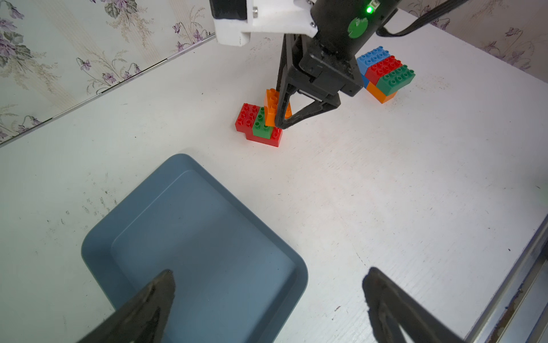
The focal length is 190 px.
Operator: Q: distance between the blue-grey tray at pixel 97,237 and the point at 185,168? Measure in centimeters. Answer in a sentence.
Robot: distance from the blue-grey tray at pixel 97,237 to the point at 185,168 is roughly 15.0 centimeters
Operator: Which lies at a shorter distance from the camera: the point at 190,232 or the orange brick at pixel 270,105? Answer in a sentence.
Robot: Of the point at 190,232 and the orange brick at pixel 270,105, the camera is closer to the orange brick at pixel 270,105.
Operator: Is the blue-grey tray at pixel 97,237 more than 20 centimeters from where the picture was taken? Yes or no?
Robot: yes
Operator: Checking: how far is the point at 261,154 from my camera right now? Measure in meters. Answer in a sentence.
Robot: From the lens, the point at 261,154 is about 0.355 meters away.
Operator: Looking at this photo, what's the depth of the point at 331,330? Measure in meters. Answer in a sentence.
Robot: Measured from the camera, the point at 331,330 is 0.245 meters away.
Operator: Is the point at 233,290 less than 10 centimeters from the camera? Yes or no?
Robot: no
